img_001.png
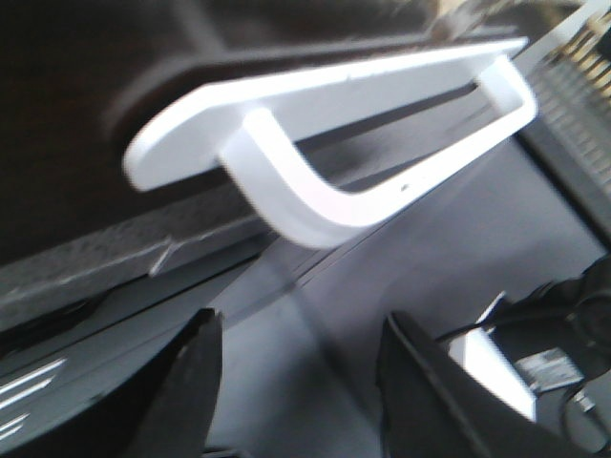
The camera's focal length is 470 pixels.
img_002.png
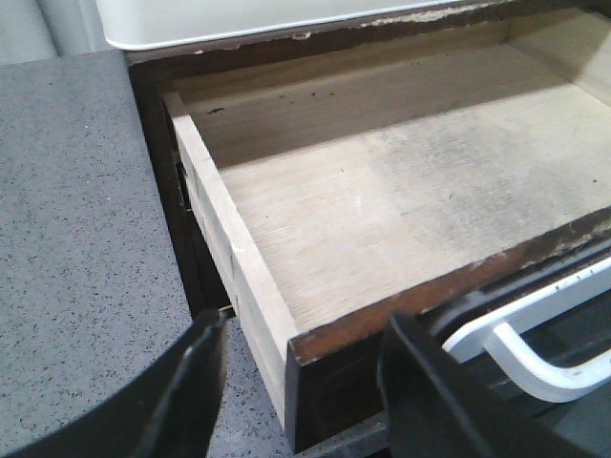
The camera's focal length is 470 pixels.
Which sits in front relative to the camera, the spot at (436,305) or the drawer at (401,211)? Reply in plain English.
That's the spot at (436,305).
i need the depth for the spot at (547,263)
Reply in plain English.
About 14.8 cm.
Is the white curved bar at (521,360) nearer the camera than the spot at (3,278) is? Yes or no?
yes
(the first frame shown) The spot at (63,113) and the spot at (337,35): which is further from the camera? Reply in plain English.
That's the spot at (337,35).
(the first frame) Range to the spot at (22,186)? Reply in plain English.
7.7 cm or so.
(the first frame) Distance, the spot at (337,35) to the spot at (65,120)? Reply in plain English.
approx 5.9 cm
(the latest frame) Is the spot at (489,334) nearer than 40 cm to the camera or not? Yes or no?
yes
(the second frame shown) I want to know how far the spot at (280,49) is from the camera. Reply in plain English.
I'd say 23.5 cm.
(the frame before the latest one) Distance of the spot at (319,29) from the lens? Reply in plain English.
9.7 cm, roughly.
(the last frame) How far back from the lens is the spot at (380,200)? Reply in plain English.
The depth is 29.2 cm.
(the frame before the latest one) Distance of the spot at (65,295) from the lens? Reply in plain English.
That's 12.3 cm.
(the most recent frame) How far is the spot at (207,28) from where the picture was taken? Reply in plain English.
22.2 cm, roughly.
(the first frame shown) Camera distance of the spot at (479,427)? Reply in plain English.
Approximately 7.0 cm.
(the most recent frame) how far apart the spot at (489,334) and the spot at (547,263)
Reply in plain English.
About 2.9 cm, straight-line.
